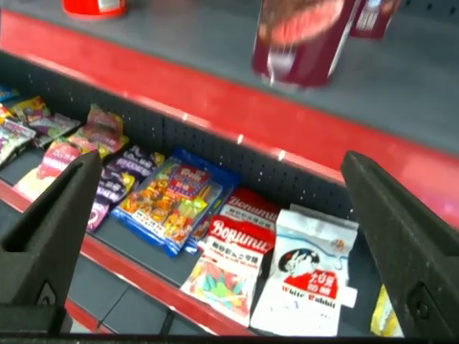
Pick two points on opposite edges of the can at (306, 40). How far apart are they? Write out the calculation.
Real size ~ 6.0 cm
Edges: (256, 36), (343, 44)
Size in pixels = sqrt((343 - 256)**2 + (44 - 36)**2) = 87 px
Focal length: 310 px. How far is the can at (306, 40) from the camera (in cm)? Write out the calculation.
Depth = focal length * real size / size in pixels = 310 * 6.0 / 87 = 21.4 cm
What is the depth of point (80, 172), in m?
0.10
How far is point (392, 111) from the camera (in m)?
0.22
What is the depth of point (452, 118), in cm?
22.3
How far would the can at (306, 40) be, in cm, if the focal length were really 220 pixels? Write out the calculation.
Depth = focal length * real size / size in pixels = 220 * 6.0 / 87 = 15.2 cm
